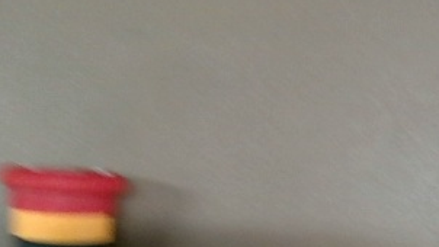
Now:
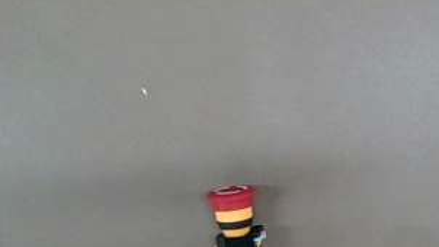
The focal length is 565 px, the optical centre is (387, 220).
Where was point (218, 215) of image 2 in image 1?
[19, 221]
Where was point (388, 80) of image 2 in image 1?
out of view
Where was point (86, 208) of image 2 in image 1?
out of view
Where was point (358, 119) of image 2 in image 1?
[383, 79]
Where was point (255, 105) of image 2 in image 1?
[171, 8]
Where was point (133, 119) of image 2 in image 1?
out of view
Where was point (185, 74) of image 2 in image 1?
out of view
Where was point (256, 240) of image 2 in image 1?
out of view
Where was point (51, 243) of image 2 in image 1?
out of view
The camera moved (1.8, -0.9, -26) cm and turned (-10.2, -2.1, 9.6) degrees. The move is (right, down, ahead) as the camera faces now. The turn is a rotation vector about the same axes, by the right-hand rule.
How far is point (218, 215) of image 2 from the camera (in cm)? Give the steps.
Match in image 1: (19, 221)
Lens distortion: small
Corrected for the turn = (19, 221) rotated by (10.2, 2.1, -9.6) degrees = (43, 180)
Disparity in x = 43 − 218 = -175 px
Pixels from centre = 43 − 387 = -344 px
Depth = (focal length × move right − pixels from centre × move ahead) ÷ disparity = (565 × 1.8 − (-344) × (-26)) ÷ (-175) = (1017 − 8944) ÷ (-175) = -7927 ÷ (-175) = 45.3 cm
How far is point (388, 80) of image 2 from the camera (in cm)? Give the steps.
Match in image 1: out of view, so can't triangulate
Depth ≈ 46.0 cm
